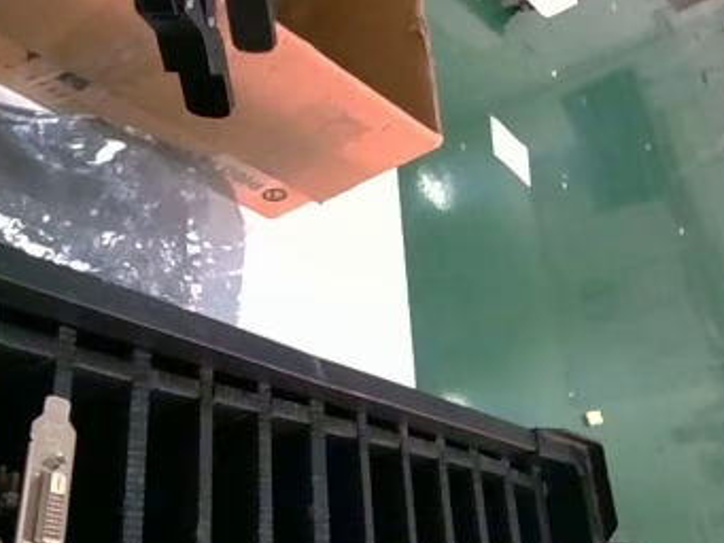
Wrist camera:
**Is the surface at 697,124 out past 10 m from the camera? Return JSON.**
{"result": false}

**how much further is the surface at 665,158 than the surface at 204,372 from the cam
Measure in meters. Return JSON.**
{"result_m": 4.13}

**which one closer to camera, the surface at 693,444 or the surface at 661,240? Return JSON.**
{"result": "surface at 693,444"}

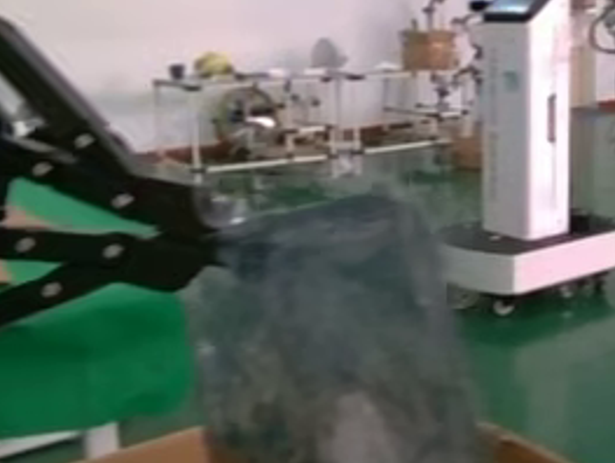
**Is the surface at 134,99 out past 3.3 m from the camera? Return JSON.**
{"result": true}

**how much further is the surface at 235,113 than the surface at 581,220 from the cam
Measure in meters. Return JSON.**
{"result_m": 2.29}

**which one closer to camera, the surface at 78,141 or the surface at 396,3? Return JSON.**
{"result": "surface at 78,141"}

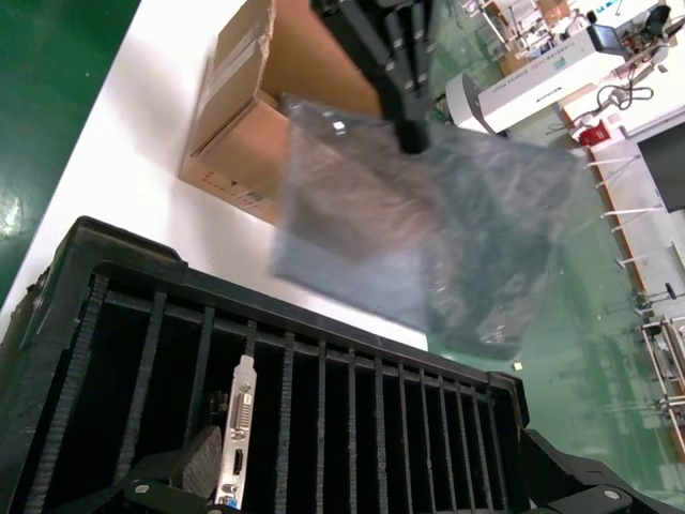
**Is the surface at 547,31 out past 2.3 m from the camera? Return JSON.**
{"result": true}

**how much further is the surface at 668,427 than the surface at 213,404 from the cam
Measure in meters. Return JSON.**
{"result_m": 4.63}

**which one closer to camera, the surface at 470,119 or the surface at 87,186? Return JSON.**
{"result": "surface at 87,186"}

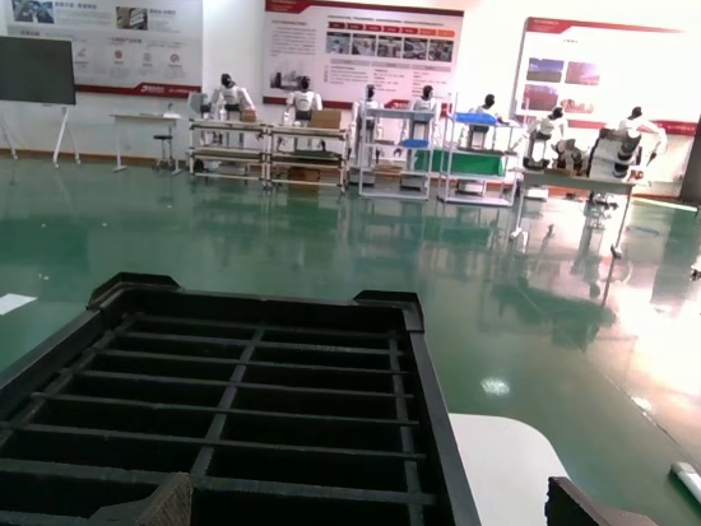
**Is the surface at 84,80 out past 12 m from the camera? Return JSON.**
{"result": false}

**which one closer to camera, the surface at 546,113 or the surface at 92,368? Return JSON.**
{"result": "surface at 92,368"}

